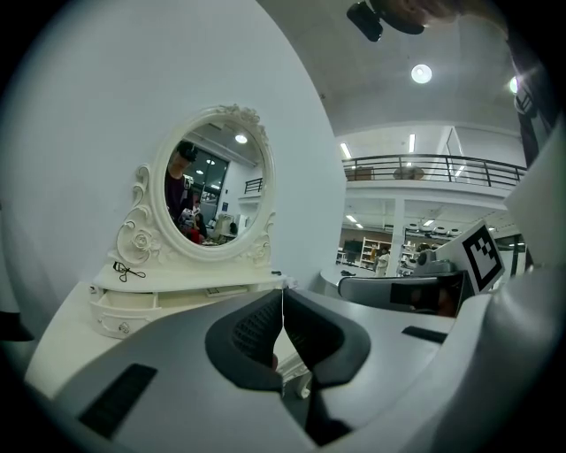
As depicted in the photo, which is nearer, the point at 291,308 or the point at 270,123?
the point at 291,308

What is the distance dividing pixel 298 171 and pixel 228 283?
2.692 feet

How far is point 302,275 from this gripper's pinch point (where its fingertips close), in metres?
1.067

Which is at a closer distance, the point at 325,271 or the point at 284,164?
the point at 284,164

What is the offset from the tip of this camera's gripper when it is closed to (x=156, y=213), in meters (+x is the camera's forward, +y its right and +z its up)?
(0.227, -0.407, 0.091)

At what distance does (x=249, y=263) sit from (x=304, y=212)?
579 millimetres

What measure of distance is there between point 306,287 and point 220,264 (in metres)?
0.911

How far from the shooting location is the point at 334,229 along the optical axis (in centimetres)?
166.7

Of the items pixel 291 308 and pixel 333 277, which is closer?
pixel 291 308

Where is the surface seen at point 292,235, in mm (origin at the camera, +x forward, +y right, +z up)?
(923, 71, -73)

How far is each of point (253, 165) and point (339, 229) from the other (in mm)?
1550

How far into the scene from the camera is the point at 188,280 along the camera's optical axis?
0.373m

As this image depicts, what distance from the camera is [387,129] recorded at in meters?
3.412

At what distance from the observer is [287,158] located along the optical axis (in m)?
0.808

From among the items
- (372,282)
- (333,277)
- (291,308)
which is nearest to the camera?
(291,308)

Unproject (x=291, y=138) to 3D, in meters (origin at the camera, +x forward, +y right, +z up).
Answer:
(0.821, 0.064, 0.593)

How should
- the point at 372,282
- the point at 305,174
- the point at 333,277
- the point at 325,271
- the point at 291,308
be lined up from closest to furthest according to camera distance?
the point at 291,308 < the point at 372,282 < the point at 305,174 < the point at 333,277 < the point at 325,271

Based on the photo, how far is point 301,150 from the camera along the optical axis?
0.921 metres

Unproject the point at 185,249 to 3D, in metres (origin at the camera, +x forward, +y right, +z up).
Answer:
(0.416, -0.346, -0.088)

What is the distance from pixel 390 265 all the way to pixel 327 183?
3.059 metres

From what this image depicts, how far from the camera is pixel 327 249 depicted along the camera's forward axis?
1.515 metres

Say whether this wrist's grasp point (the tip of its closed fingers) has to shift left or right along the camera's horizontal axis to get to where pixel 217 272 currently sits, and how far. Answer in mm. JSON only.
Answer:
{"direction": "left", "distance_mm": 285}

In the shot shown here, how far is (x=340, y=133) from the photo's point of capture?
4.131 meters

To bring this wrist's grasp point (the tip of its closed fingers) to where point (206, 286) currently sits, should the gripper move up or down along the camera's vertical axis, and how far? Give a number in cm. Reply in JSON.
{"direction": "down", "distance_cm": 14.7}

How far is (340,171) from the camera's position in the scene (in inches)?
68.00

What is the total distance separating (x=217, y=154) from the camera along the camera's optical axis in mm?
509

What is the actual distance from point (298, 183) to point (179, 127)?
753 mm
